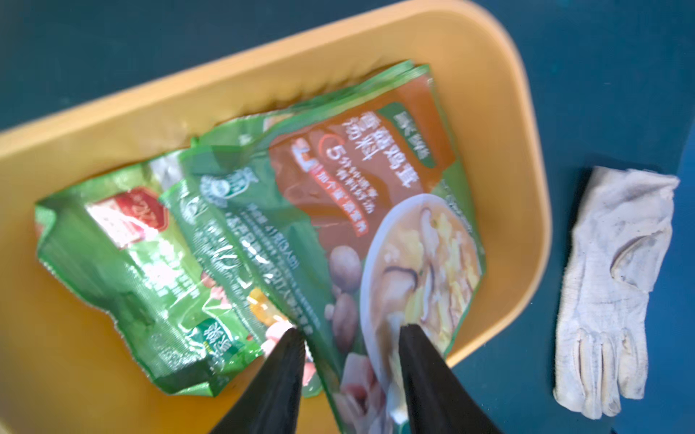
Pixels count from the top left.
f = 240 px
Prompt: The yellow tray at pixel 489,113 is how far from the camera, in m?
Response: 0.140 m.

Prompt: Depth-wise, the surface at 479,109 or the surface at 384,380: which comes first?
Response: The surface at 384,380.

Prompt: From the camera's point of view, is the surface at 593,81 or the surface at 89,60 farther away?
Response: The surface at 593,81.

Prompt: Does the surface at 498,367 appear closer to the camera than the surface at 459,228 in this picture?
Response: No.

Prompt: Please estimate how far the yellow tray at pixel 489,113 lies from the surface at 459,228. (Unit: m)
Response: 0.065 m.

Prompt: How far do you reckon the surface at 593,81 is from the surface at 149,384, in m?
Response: 0.400 m.

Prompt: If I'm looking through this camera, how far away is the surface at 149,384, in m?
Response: 0.125 m.

